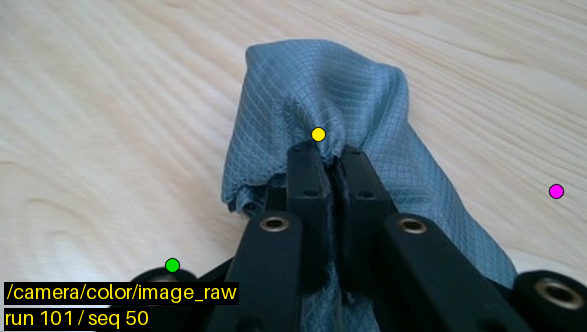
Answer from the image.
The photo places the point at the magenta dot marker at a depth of 15.0 cm.
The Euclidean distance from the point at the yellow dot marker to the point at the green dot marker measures 8.1 cm.
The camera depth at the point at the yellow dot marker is 10.5 cm.
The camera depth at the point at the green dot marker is 13.7 cm.
